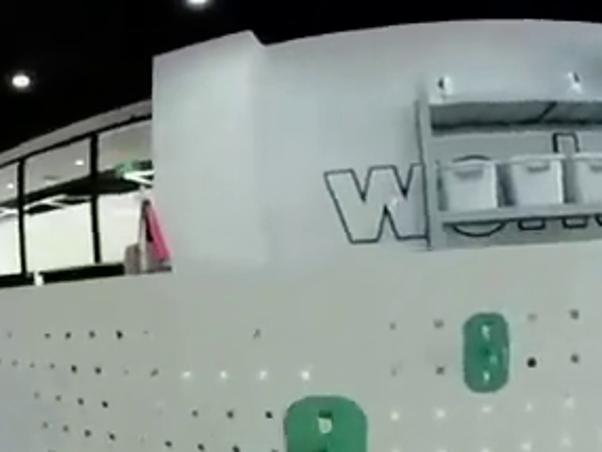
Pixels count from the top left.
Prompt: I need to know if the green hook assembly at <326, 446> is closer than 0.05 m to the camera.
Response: Nope.

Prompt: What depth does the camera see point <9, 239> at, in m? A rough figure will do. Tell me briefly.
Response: 4.0 m, roughly.

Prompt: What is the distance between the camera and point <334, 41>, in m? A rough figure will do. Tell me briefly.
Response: 2.8 m.

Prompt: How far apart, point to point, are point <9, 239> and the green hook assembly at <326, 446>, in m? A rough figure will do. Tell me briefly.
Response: Roughly 4.9 m.

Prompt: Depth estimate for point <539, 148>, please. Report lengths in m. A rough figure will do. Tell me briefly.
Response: Maybe 2.4 m.

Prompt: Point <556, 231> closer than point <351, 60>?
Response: Yep.

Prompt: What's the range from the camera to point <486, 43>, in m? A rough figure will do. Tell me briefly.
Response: Estimated at 2.5 m.

